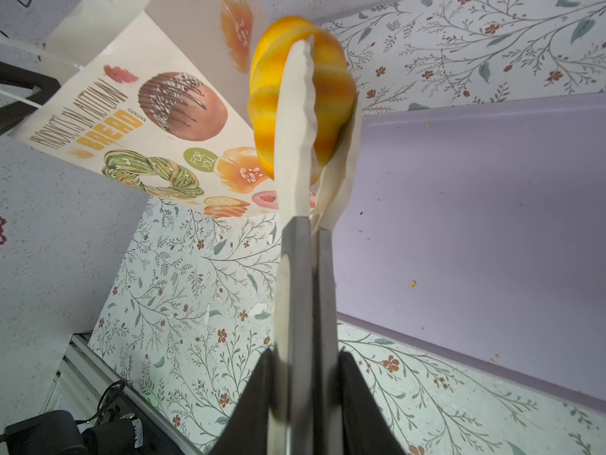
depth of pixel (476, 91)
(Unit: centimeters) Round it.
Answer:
31
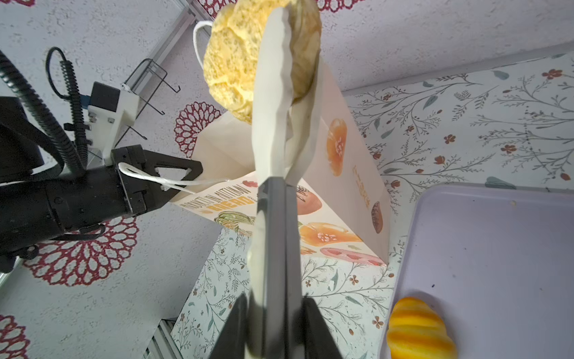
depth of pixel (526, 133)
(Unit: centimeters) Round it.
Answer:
34
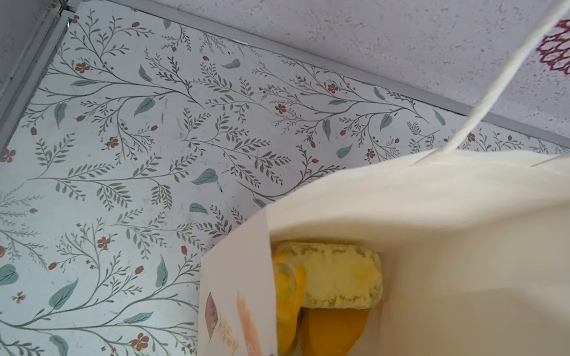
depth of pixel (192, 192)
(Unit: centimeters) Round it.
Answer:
37
